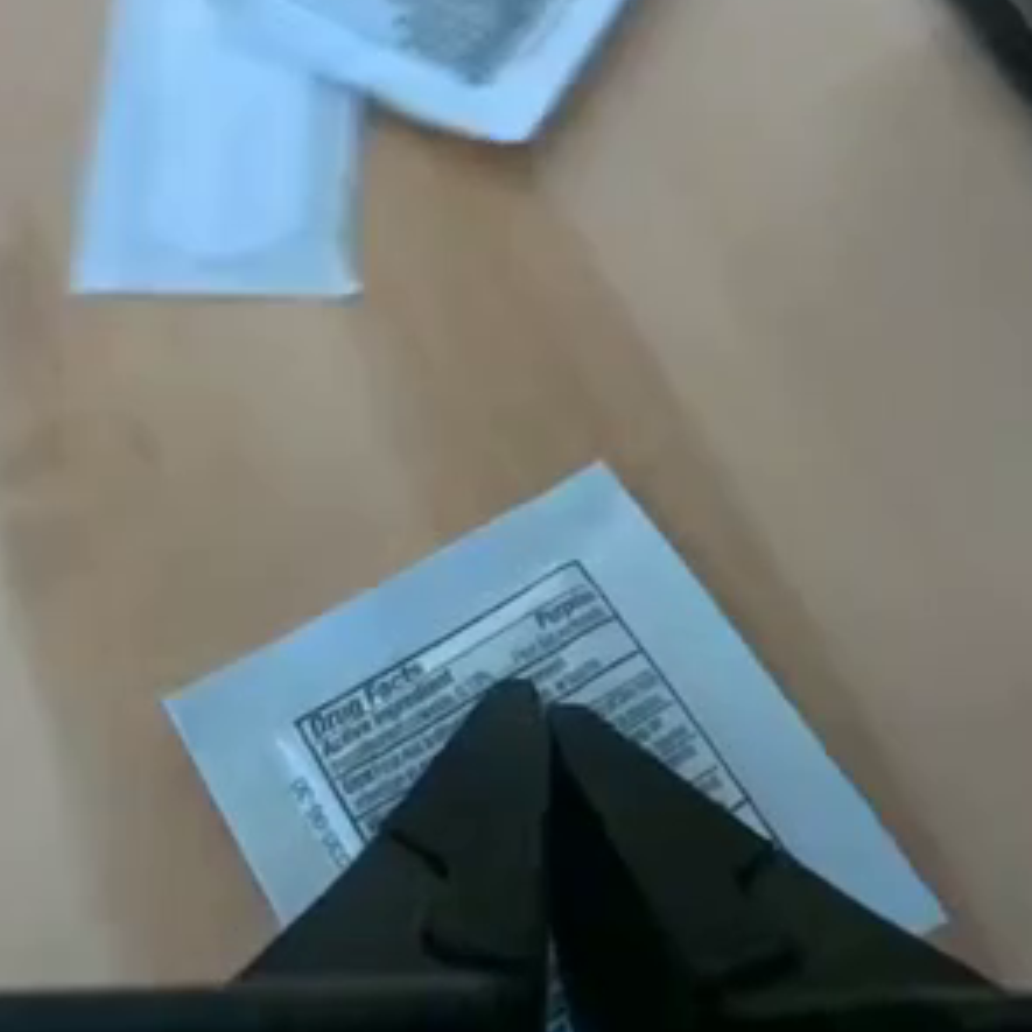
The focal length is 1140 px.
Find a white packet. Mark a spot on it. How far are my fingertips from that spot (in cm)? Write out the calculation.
Where the fingertips would meet: pixel (549, 754), depth ≈ 11.0 cm
White packet: pixel (218, 183), depth ≈ 12.9 cm
Forward = object depth − fingertip depth = 12.9 − 11.0 = 1.9 cm
Right of the fingertips ≈ -3.6 cm
Down from the fingertips ≈ -6.1 cm
Total distance = √(forward² + right² + down²) = √(1.9² + (-3.6)² + (-6.1)²) = 7.3 cm
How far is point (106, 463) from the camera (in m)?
0.116
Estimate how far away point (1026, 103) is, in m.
0.137
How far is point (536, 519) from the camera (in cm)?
11.4
